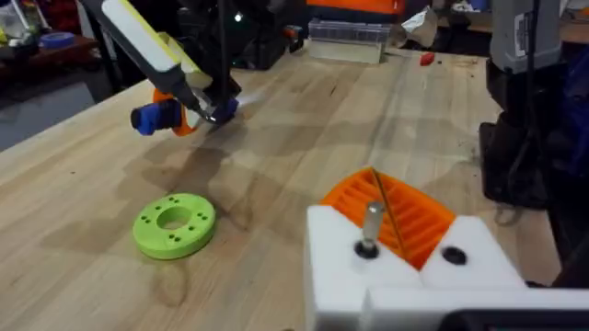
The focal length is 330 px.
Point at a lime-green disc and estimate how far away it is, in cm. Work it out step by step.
Pixel: (168, 242)
Edges: (136, 239), (214, 213)
Size in pixels = √((214 − 136)² + (239 − 213)²) = 82 px
Actual size ≈ 8.5 cm
Depth = focal length × actual size ÷ size in pixels = 330 × 8.5 ÷ 82 = 34.2 cm
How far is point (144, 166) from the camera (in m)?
0.49
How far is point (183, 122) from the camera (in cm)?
49.6
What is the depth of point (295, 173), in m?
0.47
